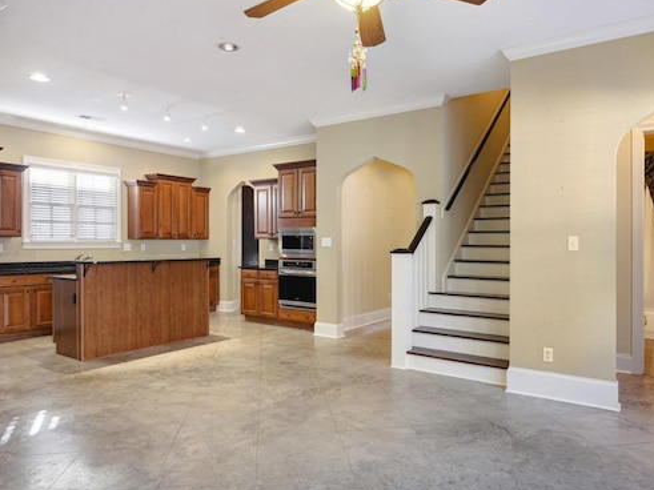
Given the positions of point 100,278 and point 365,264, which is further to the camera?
point 365,264

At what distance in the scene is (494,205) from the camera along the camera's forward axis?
6.04 meters

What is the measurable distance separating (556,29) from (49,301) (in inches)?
270

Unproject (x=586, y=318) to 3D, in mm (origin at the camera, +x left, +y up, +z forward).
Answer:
(-2079, -592, 3431)

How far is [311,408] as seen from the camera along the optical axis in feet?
11.6

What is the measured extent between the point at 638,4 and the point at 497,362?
9.91 feet

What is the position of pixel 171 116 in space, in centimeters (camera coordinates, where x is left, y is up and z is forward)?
(211, 176, 633)

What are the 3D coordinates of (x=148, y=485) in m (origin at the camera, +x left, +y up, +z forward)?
(0.94, -1.28, 2.46)

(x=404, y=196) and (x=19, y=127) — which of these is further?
(x=404, y=196)

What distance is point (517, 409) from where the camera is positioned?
3.37m

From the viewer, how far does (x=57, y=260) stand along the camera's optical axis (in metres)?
7.08

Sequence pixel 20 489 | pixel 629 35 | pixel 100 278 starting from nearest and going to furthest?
1. pixel 20 489
2. pixel 629 35
3. pixel 100 278

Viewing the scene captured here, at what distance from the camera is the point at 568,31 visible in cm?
338

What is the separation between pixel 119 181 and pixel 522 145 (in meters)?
6.56

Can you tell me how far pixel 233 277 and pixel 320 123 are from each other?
3843 mm

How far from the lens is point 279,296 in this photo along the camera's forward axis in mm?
6975

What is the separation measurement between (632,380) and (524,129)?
2577 mm

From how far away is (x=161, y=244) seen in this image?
834cm

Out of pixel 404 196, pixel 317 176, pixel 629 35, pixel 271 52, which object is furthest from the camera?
pixel 404 196

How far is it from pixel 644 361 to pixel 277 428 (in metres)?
3.85

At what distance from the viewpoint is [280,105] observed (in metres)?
5.59

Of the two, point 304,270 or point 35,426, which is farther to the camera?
point 304,270

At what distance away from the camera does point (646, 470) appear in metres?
2.40
